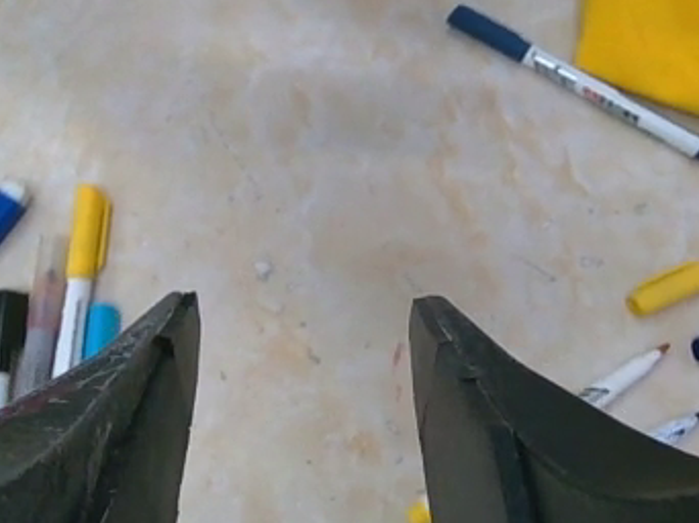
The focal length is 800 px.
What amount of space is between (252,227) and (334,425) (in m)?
0.09

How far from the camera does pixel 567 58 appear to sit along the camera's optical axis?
15.59 inches

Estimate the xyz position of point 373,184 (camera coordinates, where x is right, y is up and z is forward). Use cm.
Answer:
(1.1, 3.5, 36.4)

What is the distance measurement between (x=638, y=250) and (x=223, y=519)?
21.5 cm

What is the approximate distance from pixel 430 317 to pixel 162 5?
11.71 inches

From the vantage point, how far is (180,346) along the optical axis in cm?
13.4

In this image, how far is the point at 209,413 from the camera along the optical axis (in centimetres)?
32.5

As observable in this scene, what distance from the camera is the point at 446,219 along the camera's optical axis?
36.2cm

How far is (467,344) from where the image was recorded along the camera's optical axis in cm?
11.9

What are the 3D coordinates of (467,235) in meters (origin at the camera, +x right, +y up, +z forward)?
(0.052, 0.012, 0.361)

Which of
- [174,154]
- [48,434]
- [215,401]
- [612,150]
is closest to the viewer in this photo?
[48,434]

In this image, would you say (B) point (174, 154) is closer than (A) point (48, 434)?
No

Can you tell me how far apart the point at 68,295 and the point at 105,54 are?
0.12 metres

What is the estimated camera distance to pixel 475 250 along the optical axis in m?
0.36

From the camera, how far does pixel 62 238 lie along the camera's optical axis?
33.6 centimetres

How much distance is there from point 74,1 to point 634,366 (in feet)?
1.01

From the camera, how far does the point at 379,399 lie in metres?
0.33

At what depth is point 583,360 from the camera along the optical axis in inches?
13.73

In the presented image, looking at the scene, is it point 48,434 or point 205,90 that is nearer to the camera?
point 48,434

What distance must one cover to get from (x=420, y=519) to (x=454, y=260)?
0.360 ft

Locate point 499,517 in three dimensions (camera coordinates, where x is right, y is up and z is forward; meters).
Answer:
(0.016, -0.027, 0.086)

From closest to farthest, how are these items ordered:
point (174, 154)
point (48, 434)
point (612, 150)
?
1. point (48, 434)
2. point (174, 154)
3. point (612, 150)

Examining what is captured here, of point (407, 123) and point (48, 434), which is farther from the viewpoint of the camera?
point (407, 123)
